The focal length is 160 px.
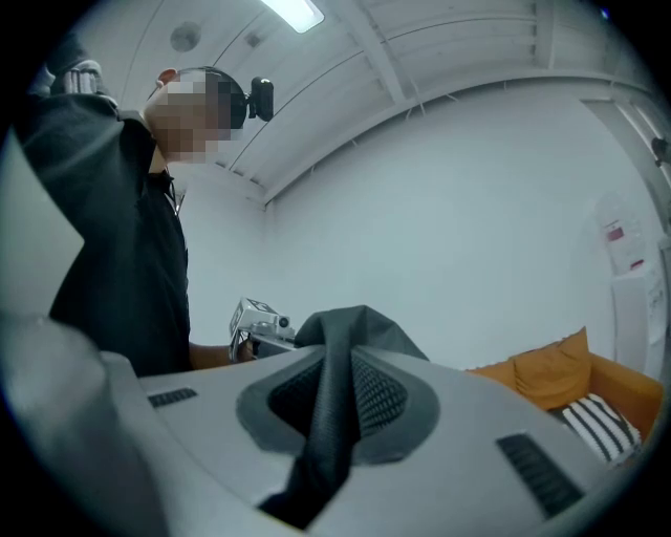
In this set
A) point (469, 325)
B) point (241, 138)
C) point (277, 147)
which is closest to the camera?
point (469, 325)

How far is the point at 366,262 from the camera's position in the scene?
3.485 ft

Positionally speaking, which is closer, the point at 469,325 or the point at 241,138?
the point at 469,325

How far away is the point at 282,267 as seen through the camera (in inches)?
59.30

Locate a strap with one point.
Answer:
[329, 420]

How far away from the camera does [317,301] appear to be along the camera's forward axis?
1.230 metres

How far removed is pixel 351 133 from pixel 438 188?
0.859 meters

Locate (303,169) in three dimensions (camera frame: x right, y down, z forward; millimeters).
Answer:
(-347, -972, 1406)

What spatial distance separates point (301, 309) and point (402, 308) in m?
0.818

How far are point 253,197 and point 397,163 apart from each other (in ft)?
5.069

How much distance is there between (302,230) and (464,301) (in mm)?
1361

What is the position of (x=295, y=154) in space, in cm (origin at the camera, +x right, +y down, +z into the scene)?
(-43.8, -113.7, 137.2)

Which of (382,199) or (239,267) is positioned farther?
(239,267)

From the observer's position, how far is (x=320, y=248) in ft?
4.232

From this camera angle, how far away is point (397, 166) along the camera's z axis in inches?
40.51

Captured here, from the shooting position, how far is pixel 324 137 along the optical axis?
122.9 cm

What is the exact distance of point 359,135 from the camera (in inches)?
49.74

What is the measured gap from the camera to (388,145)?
1.091 meters
